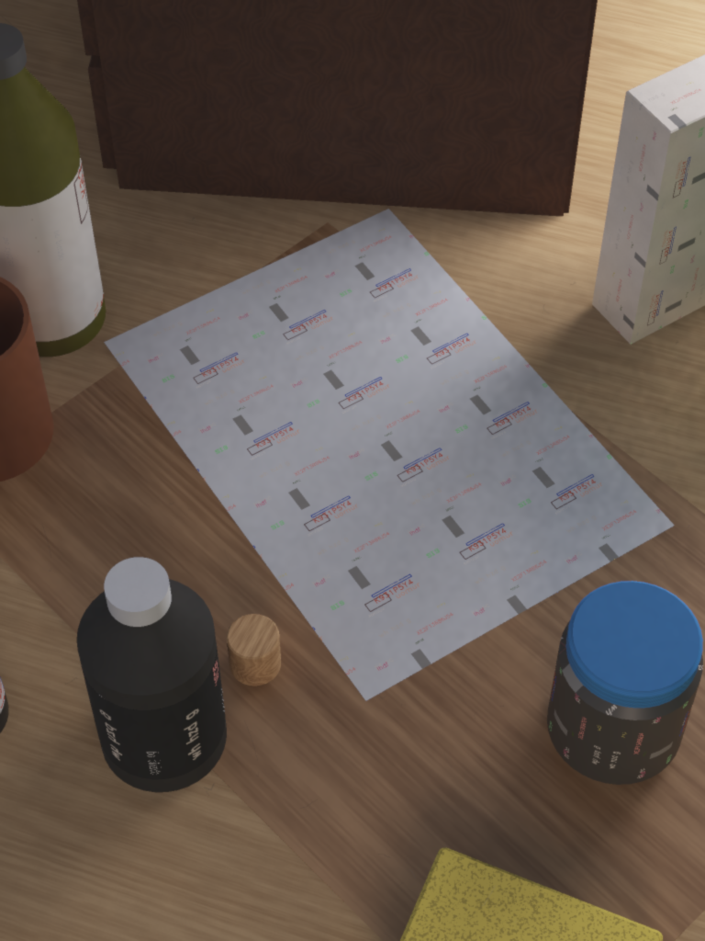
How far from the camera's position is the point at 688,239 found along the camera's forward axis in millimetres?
1064

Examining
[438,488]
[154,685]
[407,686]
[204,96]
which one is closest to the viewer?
[154,685]

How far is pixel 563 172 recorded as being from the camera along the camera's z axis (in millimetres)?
1148

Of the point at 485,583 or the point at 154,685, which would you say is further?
the point at 485,583

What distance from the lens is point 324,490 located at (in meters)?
1.051

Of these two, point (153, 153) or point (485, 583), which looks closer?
point (485, 583)

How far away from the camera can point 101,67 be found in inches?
44.31

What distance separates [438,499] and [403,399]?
0.076 meters

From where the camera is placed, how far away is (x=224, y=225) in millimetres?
1176

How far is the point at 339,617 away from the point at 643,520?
0.608 ft

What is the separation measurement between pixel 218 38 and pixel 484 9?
0.160 metres

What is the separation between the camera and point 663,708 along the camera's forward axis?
34.62 inches

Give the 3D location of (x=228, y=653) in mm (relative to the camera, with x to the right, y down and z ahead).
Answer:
(-68, 100, 987)

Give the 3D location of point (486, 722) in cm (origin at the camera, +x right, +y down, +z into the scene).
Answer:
(7.1, 13.4, 96.2)

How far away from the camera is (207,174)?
117.7 centimetres

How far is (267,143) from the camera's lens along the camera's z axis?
1151 millimetres

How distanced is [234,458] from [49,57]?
14.85 inches
